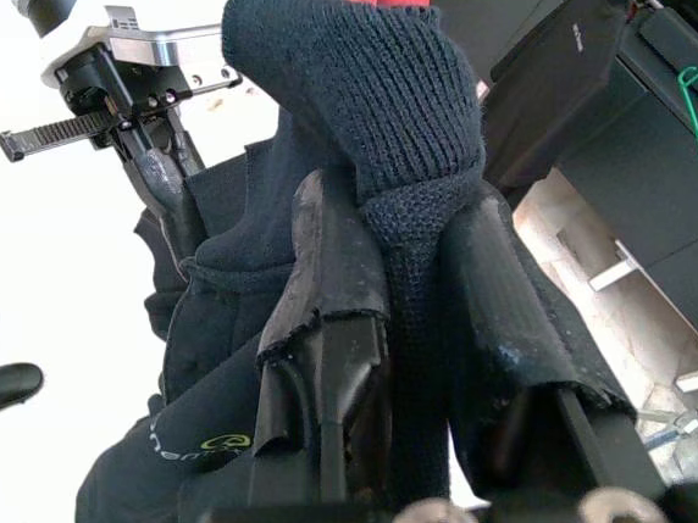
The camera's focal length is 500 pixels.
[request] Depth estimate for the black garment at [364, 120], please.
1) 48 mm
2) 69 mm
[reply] 2
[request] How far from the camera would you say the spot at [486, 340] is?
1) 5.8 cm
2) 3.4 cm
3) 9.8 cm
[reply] 1
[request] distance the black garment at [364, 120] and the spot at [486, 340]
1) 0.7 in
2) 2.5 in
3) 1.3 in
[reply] 3
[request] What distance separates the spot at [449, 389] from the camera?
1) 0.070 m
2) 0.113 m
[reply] 1
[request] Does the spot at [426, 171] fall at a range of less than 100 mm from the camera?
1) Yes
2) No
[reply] 1
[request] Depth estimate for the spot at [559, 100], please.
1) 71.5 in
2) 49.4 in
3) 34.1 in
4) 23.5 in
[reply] 3
